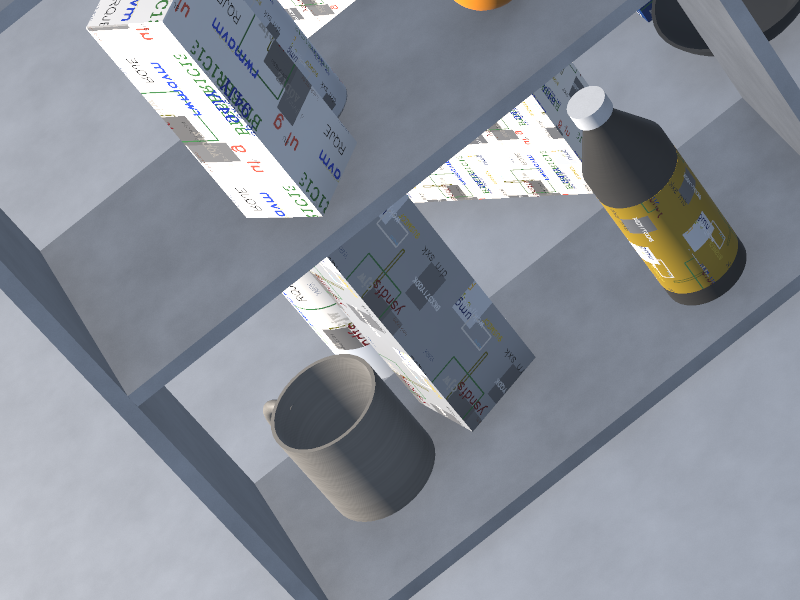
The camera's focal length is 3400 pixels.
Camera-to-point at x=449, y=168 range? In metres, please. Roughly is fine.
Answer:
2.7 m
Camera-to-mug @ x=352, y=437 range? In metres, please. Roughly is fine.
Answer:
2.5 m
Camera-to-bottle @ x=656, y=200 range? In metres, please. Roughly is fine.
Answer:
2.4 m
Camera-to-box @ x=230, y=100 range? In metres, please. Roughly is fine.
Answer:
2.2 m
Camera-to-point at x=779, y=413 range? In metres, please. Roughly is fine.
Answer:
2.4 m
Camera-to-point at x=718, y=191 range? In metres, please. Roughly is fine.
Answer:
2.6 m
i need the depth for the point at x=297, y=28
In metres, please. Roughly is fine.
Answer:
2.3 m
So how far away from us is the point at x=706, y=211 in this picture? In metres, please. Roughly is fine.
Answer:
2.5 m
